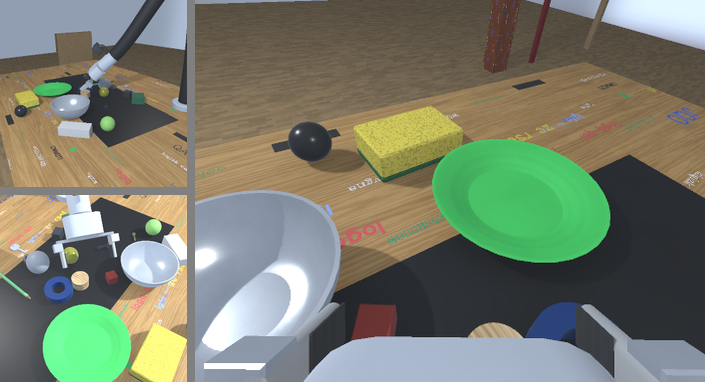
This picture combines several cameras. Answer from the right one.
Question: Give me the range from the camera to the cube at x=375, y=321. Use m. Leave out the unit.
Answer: 0.17

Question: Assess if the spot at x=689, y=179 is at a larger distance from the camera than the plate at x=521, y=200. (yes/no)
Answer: Yes.

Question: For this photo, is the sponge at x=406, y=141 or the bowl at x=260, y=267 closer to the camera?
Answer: bowl

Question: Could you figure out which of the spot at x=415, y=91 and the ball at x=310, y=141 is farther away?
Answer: spot at x=415, y=91

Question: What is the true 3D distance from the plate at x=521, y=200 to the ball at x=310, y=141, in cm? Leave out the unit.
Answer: 22

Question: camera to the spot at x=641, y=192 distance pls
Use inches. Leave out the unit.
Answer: 12

